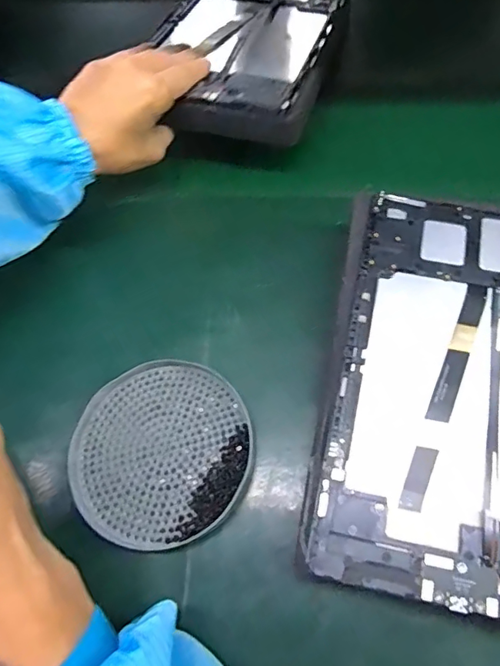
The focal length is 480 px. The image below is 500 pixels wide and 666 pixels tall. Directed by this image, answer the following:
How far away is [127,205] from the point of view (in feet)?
1.362

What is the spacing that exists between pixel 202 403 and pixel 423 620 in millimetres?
186

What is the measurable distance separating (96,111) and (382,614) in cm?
37.6

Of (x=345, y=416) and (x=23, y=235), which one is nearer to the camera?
(x=345, y=416)

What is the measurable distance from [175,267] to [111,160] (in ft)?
0.299

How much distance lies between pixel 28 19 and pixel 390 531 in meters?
0.618

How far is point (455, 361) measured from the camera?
0.916 feet

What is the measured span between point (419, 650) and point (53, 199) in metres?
0.360

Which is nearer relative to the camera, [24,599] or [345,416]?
[24,599]

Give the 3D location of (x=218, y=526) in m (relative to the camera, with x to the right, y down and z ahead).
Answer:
(-0.018, 0.120, 0.313)

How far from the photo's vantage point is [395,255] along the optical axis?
1.015 feet

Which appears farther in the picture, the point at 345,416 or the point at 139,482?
the point at 139,482

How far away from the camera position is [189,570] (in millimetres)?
308

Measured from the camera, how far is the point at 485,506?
0.824 ft

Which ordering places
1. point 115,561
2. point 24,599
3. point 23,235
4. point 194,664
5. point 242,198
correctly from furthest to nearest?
1. point 242,198
2. point 23,235
3. point 115,561
4. point 194,664
5. point 24,599

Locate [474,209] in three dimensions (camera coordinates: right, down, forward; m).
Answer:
(0.156, -0.086, 0.316)

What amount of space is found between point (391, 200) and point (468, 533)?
0.212 metres

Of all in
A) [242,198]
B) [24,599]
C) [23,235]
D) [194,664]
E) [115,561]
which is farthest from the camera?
[242,198]

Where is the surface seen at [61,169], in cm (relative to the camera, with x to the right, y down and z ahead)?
(-12.5, -11.2, 33.5)

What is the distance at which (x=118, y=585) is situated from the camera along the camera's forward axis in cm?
31.2

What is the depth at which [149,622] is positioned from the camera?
0.233 metres

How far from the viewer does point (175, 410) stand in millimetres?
335

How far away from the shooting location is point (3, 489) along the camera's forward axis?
223 millimetres
